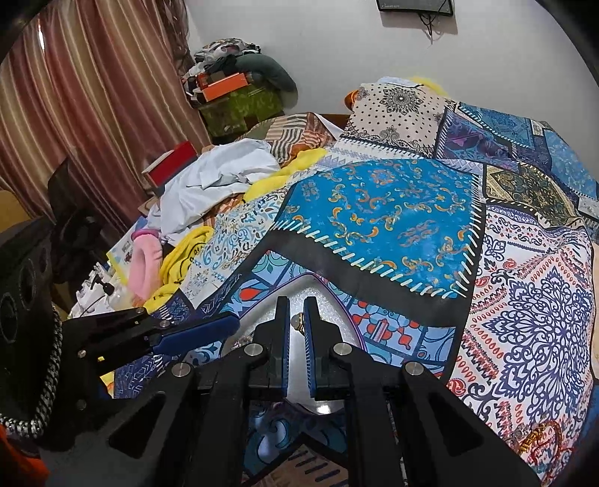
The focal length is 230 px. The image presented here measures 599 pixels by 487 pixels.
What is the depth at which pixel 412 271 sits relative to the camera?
0.621ft

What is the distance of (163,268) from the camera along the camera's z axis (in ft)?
1.645

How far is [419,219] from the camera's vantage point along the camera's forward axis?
0.212 meters

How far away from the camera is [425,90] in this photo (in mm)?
449

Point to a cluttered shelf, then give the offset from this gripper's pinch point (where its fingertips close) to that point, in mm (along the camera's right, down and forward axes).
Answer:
[232,94], offset (-365, -987, 1037)

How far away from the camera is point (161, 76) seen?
44.74 inches

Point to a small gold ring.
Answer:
(298, 321)

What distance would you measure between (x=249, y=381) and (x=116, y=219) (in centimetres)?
176.6

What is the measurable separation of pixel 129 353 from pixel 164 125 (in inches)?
69.29

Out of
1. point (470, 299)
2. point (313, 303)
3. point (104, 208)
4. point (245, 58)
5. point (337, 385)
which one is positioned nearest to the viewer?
point (337, 385)

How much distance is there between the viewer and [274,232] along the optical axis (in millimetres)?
251

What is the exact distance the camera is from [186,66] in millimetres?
1348

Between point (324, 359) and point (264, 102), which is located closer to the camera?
point (324, 359)

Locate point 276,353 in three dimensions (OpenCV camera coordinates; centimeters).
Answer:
(-0.6, 3.9, 7.9)

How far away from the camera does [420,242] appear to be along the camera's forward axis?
20.0cm

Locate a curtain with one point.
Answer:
(75, 112)

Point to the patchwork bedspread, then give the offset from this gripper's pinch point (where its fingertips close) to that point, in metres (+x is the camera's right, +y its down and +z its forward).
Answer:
(393,210), offset (0.109, -0.078, 0.102)

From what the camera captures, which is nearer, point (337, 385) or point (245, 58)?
point (337, 385)

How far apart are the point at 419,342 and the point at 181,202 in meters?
0.707

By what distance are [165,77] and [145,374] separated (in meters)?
1.865

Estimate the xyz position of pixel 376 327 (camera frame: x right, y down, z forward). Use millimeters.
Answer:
(66, 62, 164)
